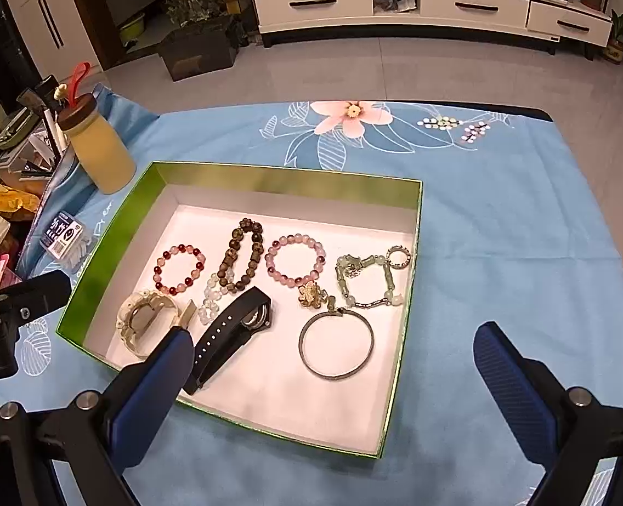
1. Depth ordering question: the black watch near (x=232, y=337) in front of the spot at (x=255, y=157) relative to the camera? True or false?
true
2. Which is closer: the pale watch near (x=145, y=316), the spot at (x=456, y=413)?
the spot at (x=456, y=413)
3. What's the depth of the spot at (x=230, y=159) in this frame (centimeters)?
42.3 cm
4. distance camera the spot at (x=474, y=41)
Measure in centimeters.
143.0 cm
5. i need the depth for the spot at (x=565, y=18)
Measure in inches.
42.7 in
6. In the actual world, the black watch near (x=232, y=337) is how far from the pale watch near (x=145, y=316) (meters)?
0.094 m
